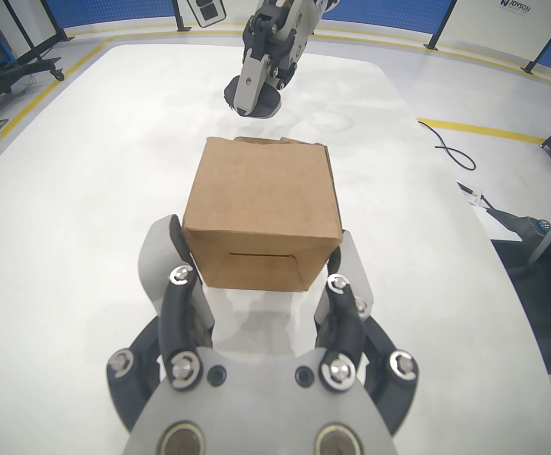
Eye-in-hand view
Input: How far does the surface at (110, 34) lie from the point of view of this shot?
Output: 2.246 meters
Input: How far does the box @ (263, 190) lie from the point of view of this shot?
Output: 0.110 meters
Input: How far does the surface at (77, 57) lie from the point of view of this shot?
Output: 1.901 meters
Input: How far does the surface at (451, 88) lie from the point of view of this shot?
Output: 1.703 meters
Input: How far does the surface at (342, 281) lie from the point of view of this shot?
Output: 0.087 meters
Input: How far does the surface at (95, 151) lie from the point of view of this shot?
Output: 0.242 meters
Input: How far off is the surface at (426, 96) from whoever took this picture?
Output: 1.594 meters
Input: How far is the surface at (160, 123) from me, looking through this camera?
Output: 0.278 meters
